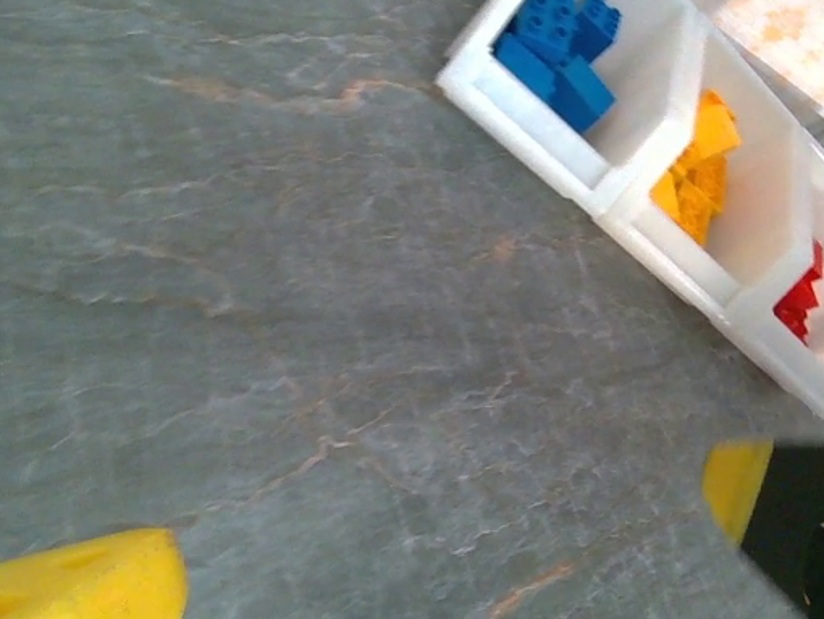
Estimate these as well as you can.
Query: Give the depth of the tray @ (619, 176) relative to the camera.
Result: 36.0 centimeters
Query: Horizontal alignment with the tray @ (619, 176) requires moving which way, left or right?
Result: Right
